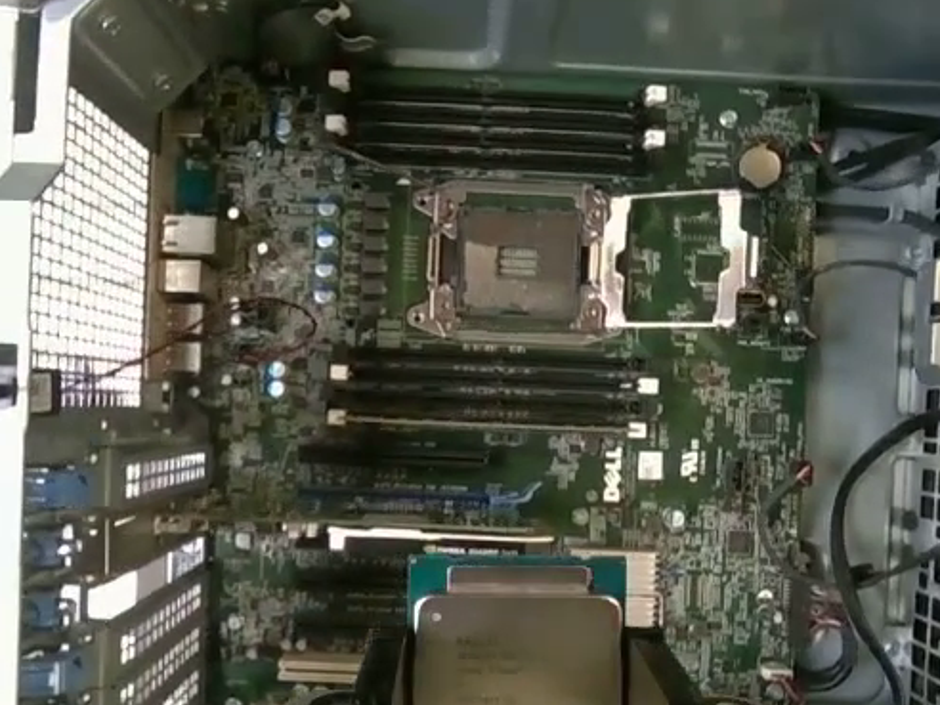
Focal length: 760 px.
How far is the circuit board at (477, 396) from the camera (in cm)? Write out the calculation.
Real size ≈ 29.1 cm
Edge pixels: (204, 394), (802, 400)
Apparent size = sqrt((802 - 204)^2 + (400 - 394)^2) = 598 px
Distance = focal length * real size / apparent size = 760 * 29.1 / 598 = 37.0 cm
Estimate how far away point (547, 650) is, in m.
0.16
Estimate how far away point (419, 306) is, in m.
0.36
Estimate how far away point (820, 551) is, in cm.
37.9
